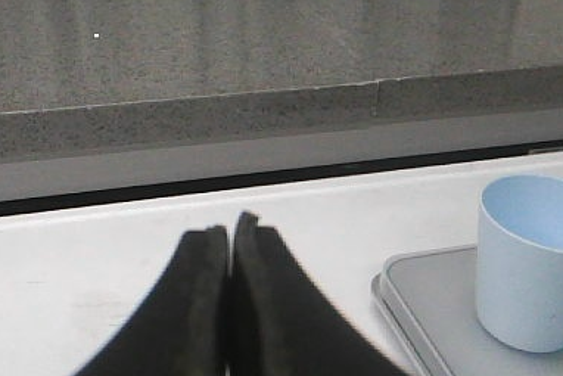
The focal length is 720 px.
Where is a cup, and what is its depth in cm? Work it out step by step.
Pixel: (523, 301)
Edges: (539, 351), (556, 177)
Size in pixels = √((556 − 539)² + (351 − 177)²) = 175 px
Real size ≈ 9.9 cm
Distance from the camera = focal length × real size ÷ size in pixels = 720 × 9.9 ÷ 175 = 40.7 cm
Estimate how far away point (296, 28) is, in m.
0.736
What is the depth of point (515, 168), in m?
0.678
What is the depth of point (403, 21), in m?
0.756
